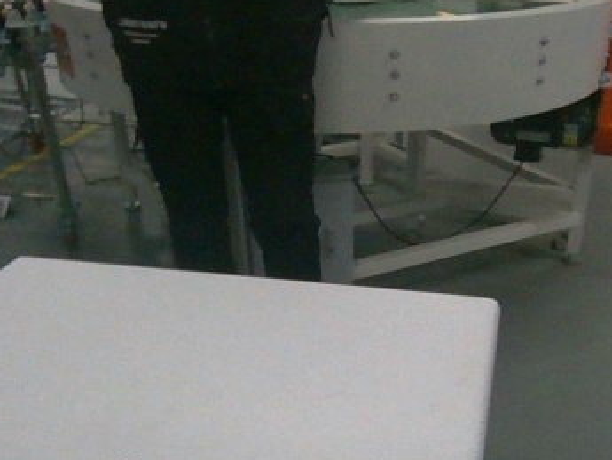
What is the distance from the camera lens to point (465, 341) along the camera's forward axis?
58.2 cm

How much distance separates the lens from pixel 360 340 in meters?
0.60

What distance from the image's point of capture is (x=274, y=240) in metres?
1.42

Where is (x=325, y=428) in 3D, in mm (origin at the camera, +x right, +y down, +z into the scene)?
(14, 141, 498)

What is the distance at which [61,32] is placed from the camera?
1.90 m

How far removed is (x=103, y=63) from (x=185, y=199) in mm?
486

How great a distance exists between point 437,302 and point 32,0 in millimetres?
2092

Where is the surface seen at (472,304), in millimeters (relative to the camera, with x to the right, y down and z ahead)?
(151, 68, 639)

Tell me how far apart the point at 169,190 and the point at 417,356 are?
102.0cm

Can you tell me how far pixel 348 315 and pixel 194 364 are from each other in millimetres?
141

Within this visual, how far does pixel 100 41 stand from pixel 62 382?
1334 millimetres

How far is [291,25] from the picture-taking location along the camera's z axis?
1.34 meters

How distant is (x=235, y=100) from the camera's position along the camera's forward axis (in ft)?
4.50

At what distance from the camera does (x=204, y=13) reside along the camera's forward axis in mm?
1326

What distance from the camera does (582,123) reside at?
1980 mm

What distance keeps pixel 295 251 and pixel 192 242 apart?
0.24 meters

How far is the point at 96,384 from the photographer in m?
0.57

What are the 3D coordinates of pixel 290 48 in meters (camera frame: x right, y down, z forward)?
(-0.025, -0.322, 1.350)
